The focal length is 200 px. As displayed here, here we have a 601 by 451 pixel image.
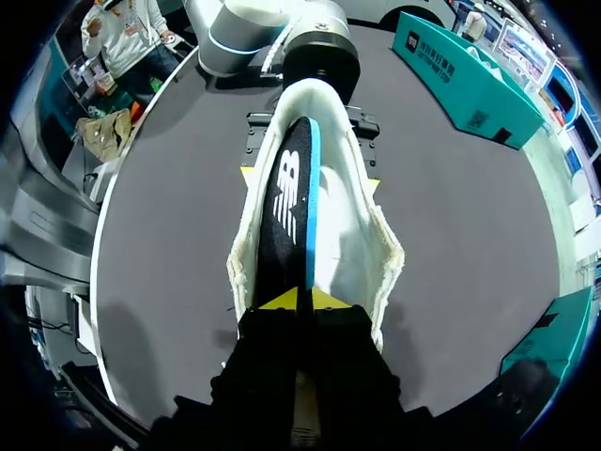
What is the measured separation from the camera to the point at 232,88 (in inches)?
11.56

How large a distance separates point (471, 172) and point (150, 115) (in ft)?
2.03

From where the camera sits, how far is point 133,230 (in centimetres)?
19.8

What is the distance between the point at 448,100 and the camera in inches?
10.15

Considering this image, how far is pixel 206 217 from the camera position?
0.20 m

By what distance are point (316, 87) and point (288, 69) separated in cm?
6.7

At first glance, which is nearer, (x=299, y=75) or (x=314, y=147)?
(x=314, y=147)

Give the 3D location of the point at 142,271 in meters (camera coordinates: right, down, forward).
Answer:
(-0.201, 0.068, 0.178)

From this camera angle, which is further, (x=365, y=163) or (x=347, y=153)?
(x=365, y=163)

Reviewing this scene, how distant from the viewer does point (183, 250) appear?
0.19 m

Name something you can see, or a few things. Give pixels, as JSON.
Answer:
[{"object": "black insole", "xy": [290, 201]}, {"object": "shoe", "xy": [351, 235]}]

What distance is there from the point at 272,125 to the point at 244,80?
290mm

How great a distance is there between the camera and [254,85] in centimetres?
29.4

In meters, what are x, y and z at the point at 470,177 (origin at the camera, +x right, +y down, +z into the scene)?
(0.251, -0.059, 0.221)

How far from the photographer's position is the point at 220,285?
17.6 centimetres

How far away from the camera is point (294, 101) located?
106 mm

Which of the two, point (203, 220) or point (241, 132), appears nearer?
point (203, 220)

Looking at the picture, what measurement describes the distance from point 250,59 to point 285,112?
0.26m
